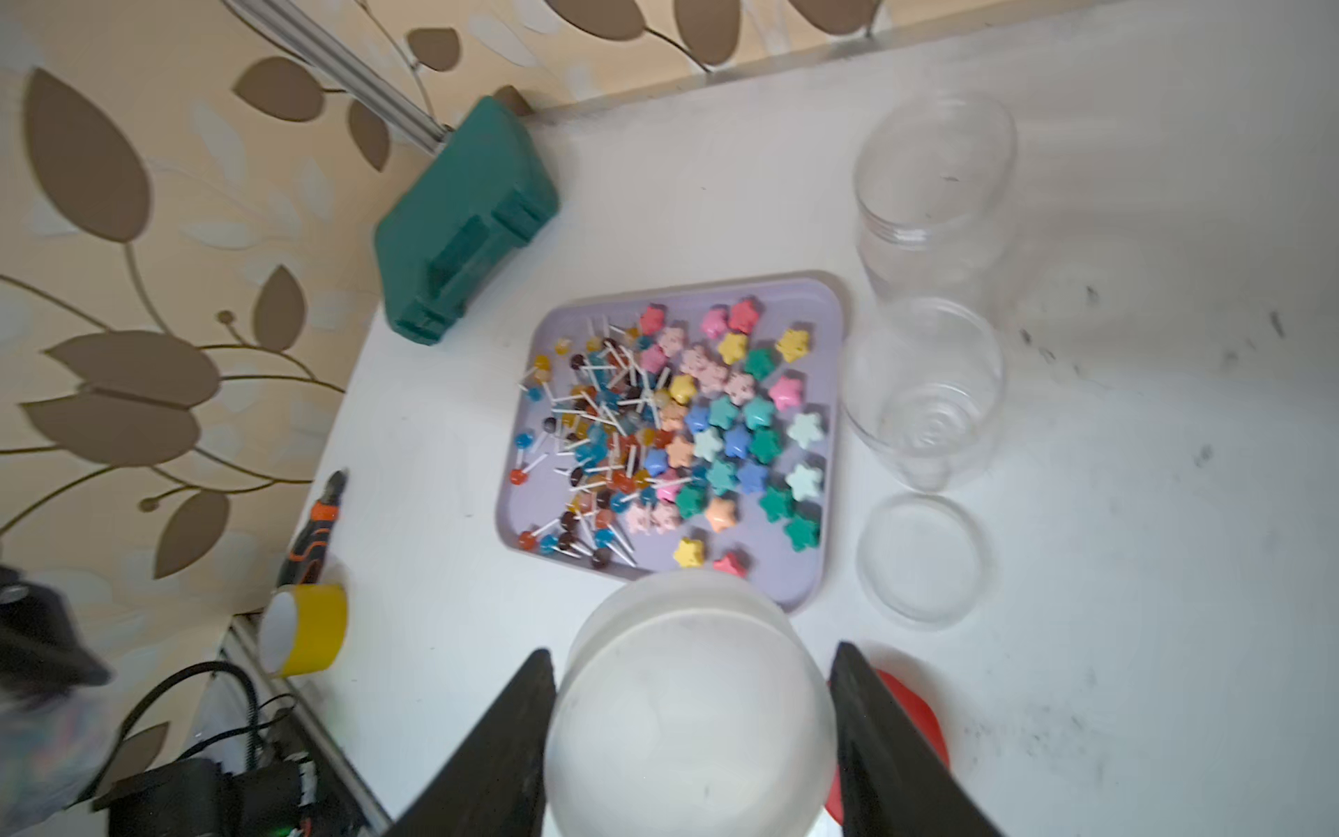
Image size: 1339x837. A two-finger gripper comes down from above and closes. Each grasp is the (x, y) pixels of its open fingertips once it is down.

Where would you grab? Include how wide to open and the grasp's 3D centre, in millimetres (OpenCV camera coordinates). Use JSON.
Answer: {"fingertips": [[829, 412], [1034, 363]], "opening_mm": 86, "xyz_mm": [112, -8, 218]}

